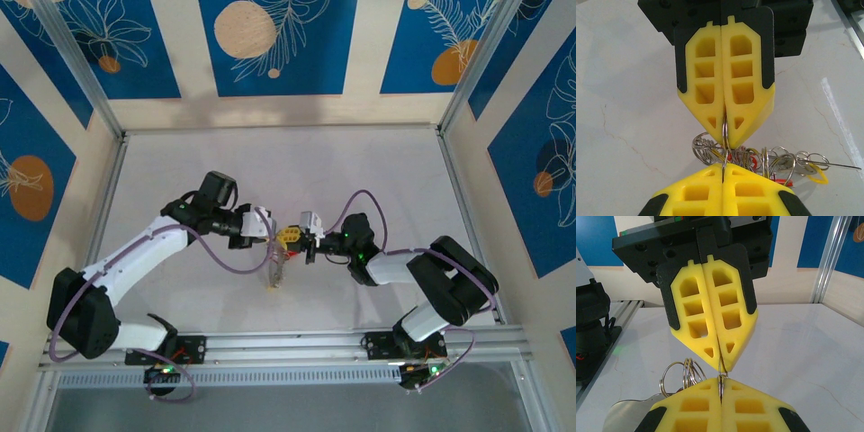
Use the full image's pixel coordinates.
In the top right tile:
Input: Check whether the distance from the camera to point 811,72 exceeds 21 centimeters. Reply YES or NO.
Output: YES
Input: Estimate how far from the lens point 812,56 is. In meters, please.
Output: 0.286 meters
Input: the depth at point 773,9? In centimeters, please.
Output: 10.7 centimeters
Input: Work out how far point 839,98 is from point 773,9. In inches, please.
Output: 8.1 inches
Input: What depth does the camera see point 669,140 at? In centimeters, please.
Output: 30.2 centimeters
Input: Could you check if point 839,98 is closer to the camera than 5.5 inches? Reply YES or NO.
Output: NO
